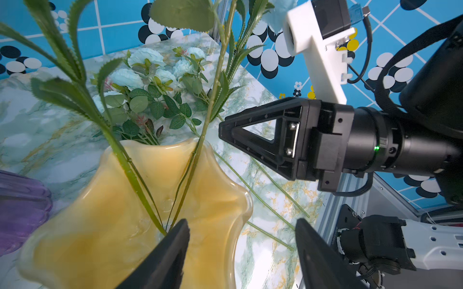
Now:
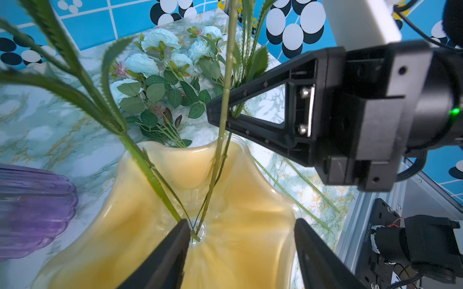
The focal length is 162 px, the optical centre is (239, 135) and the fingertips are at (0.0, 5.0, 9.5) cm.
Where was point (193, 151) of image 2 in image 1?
[166, 148]
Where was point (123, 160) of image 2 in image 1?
[105, 155]
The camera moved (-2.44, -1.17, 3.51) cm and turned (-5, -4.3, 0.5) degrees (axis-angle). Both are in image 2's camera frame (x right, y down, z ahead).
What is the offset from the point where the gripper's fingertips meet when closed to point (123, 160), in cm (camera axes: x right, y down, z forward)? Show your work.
In image 1: (105, 155)
Lens distortion: small
Corrected for the turn = (105, 155) rotated by (5, 4.3, -0.5) degrees = (125, 141)
Shift in y = 141 - 160 = -19 px
Pixels from centre = 141 - 135 = 6 px
Depth = (focal length × move down - pixels from centre × move ahead) / shift = (162 × (-1.17) - 6 × 3.51) / (-19) = (-189.54 - 21.06) / (-19) = -210.6 / (-19) = 11.1 cm
Right of the camera = (x - centre x) × depth / focal length = (123 - 239) × 11.1 / 162 = -7.9 cm
Down from the camera = (y - centre y) × depth / focal length = (160 - 135) × 11.1 / 162 = 1.7 cm
From the fingertips = (right, down, depth) - fingertips = (-7.9, 1.7, 11.1) - (0.0, 5.0, 9.5) = (-7.9, -3.3, 1.6) cm
If I closed now, would that point be between the fingertips? no
